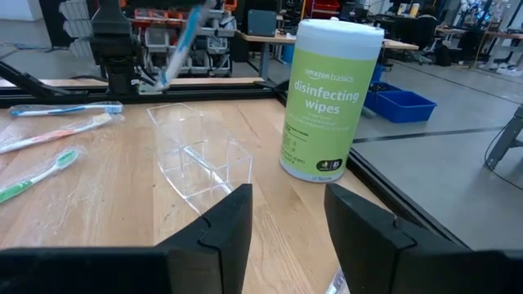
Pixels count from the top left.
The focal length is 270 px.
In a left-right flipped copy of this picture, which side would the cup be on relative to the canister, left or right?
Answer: Right.
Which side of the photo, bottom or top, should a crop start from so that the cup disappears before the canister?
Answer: Bottom.
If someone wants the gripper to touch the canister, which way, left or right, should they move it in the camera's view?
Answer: Right.
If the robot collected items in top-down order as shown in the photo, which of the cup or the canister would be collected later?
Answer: The cup.
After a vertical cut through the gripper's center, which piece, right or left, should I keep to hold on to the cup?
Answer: Left.
